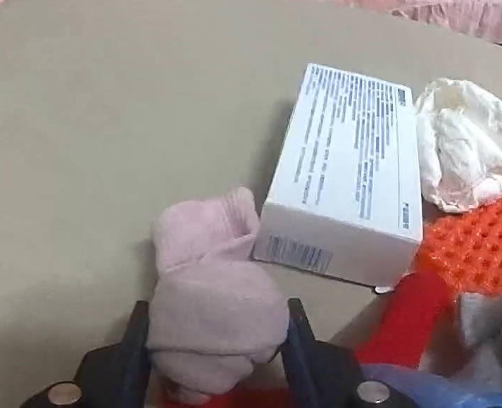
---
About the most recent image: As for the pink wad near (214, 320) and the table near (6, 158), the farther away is the table.
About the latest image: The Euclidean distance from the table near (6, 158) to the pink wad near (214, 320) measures 14.2 cm.
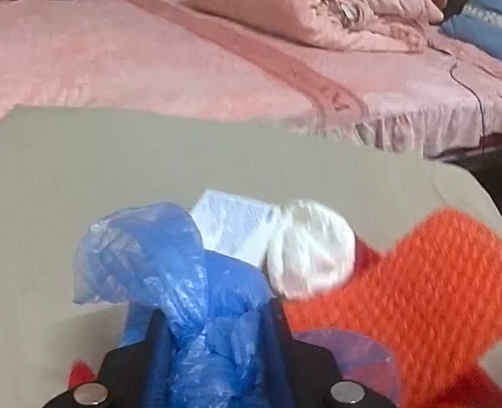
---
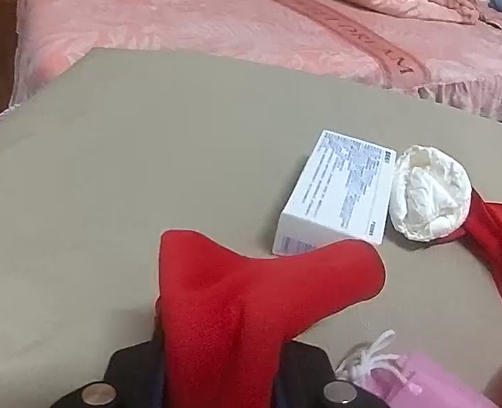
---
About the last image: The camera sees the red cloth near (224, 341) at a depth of 9.4 cm.
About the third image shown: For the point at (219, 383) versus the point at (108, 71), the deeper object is the point at (108, 71).
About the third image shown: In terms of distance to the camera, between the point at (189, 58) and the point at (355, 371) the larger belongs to the point at (189, 58).
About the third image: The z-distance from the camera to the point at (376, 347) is 18.6 cm.
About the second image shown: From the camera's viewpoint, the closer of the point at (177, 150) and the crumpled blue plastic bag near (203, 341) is the crumpled blue plastic bag near (203, 341).
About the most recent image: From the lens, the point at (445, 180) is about 24.9 cm away.
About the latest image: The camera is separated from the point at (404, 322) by 21.6 cm.
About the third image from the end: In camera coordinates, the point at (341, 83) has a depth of 19.6 cm.
